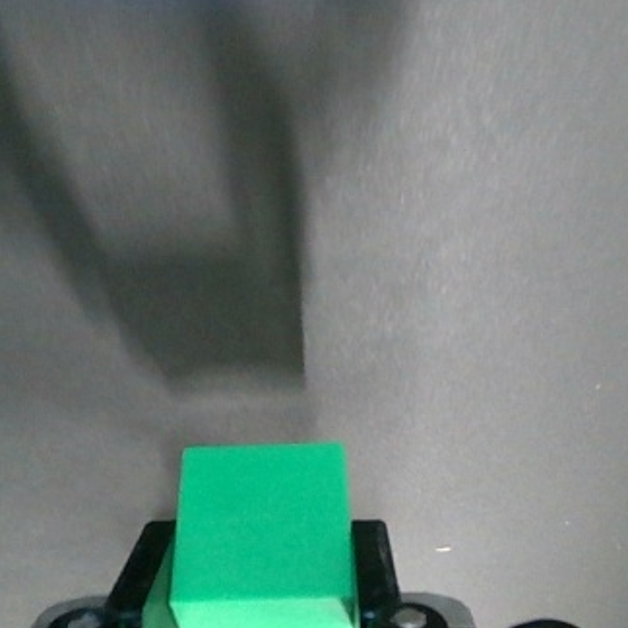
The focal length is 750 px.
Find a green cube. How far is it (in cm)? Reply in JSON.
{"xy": [262, 580], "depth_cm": 13.9}
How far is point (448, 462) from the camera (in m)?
0.228
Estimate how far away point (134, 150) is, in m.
0.148
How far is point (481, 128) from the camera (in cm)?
15.0
